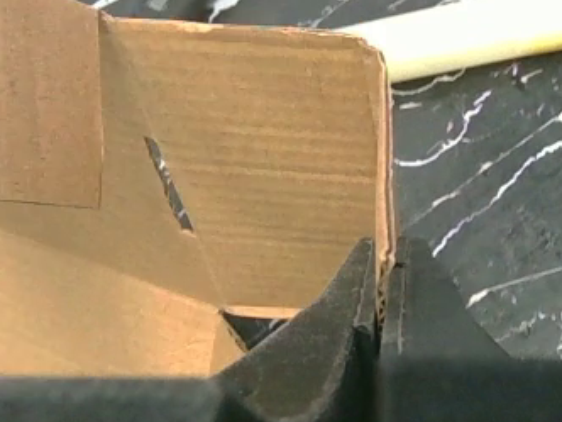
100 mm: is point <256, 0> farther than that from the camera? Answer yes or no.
Yes
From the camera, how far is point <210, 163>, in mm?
It's about 165 mm away.
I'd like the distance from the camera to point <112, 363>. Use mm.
I'd say 233 mm.
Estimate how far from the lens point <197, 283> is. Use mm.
It's about 206 mm away.
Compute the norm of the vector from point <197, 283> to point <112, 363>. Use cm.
Estimated: 4.6 cm.
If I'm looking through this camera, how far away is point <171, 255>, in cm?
20.0 cm or so.
